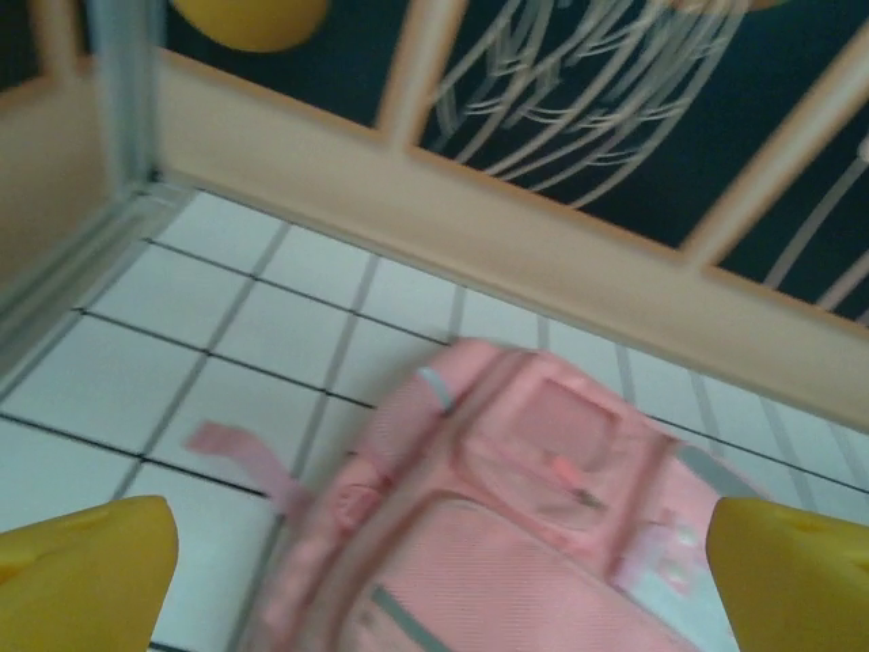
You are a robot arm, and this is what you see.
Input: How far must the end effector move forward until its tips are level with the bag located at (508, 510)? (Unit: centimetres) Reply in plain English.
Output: Approx. 19.3 cm.
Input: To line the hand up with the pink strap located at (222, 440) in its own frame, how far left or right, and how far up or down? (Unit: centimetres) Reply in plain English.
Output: To center the pink strap located at (222, 440) on the tool axis, the gripper moves 15.3 cm to the left and 16.9 cm down.
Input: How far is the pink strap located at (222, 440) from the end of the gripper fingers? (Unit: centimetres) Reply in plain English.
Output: Roughly 32.9 cm.
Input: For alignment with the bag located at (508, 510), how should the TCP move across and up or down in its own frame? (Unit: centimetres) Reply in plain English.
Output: The sideways and vertical offset from the gripper's axis to the bag located at (508, 510) is 4.7 cm to the right and 18.9 cm down.
